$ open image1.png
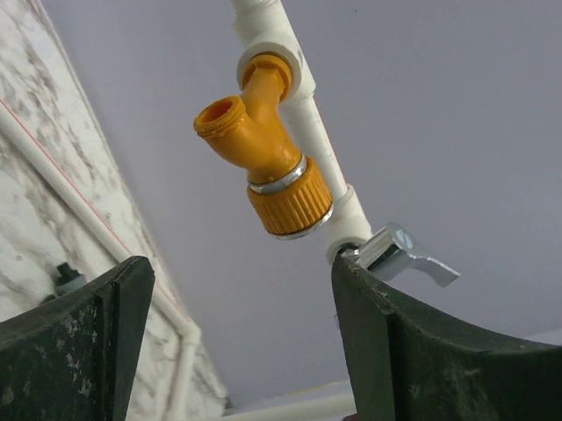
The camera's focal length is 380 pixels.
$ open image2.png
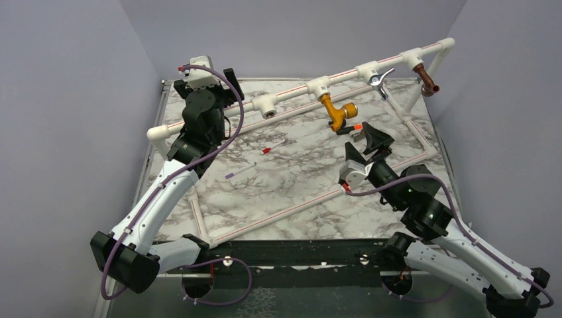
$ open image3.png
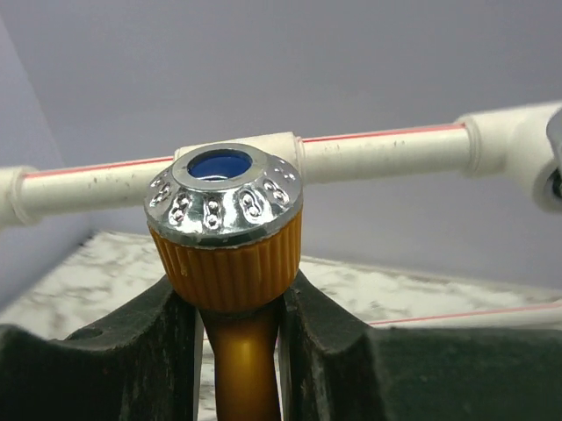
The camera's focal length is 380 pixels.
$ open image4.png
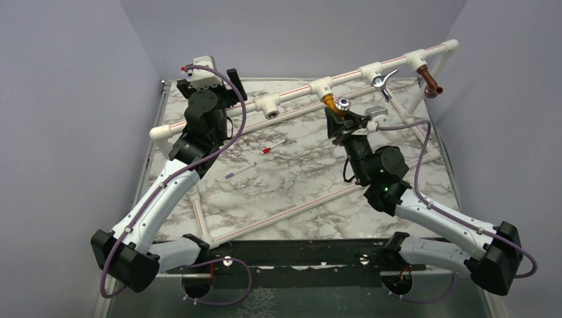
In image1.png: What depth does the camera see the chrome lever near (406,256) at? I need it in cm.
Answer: 24.9
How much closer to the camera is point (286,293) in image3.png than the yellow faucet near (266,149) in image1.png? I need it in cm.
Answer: 4.6
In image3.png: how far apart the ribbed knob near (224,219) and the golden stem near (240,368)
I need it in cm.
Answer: 4.7
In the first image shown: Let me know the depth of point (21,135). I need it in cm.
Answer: 48.7
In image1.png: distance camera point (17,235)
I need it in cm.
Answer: 44.3
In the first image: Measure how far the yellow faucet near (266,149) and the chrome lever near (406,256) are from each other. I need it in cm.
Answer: 14.0
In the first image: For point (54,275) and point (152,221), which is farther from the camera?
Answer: point (152,221)
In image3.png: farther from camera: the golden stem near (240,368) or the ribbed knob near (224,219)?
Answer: golden stem
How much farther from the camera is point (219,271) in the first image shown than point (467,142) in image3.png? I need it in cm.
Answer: 54.7
